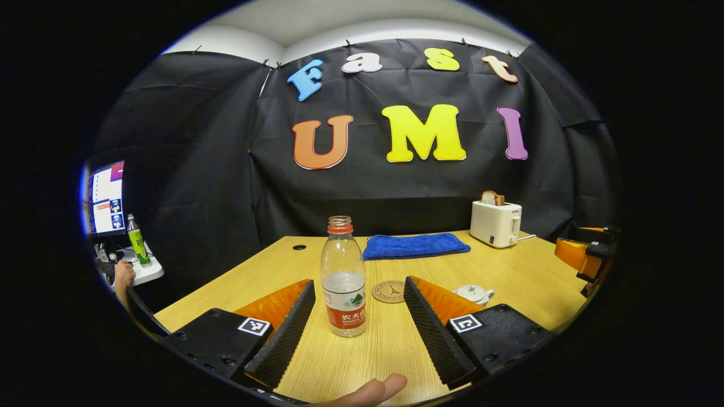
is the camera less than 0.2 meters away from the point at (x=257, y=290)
No
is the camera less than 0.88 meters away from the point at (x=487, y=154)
Yes
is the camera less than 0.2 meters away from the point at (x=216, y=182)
No
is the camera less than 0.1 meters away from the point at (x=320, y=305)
No
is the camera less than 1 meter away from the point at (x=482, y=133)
Yes
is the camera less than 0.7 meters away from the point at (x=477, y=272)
Yes
